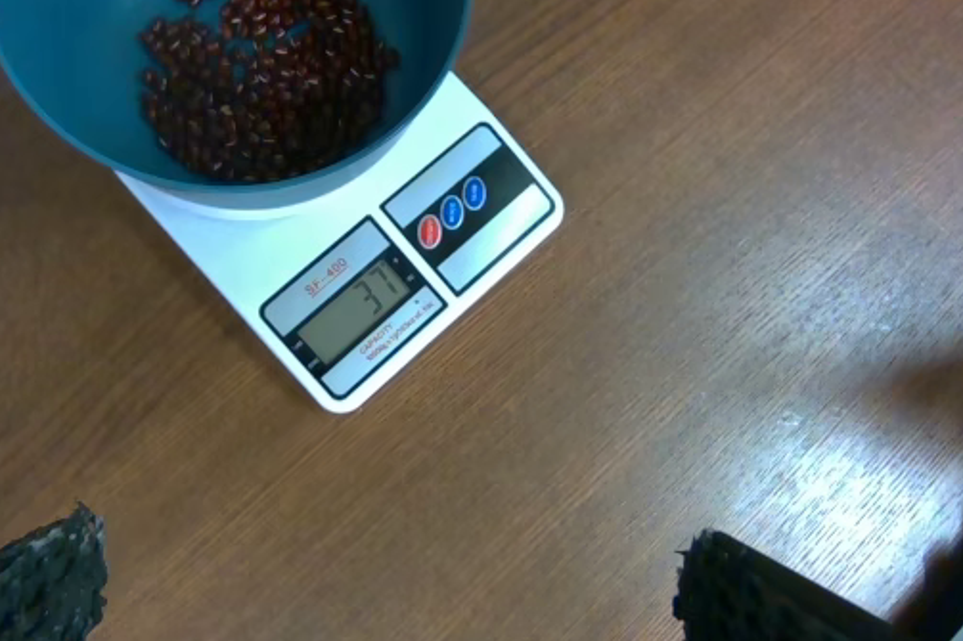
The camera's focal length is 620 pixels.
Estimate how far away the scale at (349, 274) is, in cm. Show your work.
Actual size ~ 15.3 cm
Opposite edges: (227, 301), (469, 89)
Apparent size = sqrt((469 - 227)**2 + (301 - 89)**2) = 322 px
Depth = focal length * actual size / apparent size = 620 * 15.3 / 322 = 29.5 cm
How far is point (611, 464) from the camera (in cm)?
30.2
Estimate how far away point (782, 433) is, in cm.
31.0
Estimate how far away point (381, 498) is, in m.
0.292
